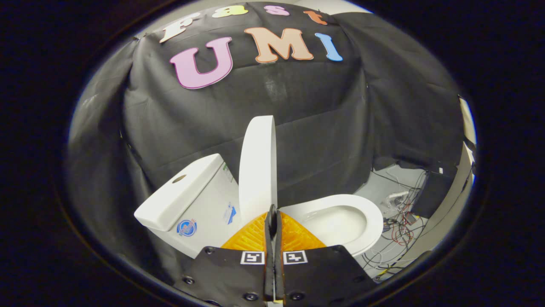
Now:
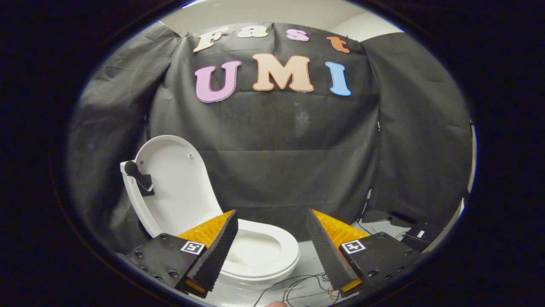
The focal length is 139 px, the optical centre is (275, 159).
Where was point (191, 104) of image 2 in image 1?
[177, 96]
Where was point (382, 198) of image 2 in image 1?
[385, 144]
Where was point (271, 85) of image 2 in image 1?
[274, 56]
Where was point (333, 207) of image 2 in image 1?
[356, 160]
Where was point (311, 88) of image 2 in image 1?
[311, 56]
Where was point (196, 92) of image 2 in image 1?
[179, 81]
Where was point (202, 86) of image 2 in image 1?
[185, 72]
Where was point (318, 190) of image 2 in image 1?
[339, 149]
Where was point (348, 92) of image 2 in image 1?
[340, 57]
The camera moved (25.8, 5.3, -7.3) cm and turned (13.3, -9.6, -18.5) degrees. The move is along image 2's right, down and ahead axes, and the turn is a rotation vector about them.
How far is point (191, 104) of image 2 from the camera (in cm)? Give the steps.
Same point in image 1: (177, 96)
Lens distortion: too large to triangulate
Depth by eye ≈ 67.8 cm
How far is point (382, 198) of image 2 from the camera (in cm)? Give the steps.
Same point in image 1: (385, 144)
Lens distortion: too large to triangulate
Depth by eye ≈ 83.4 cm
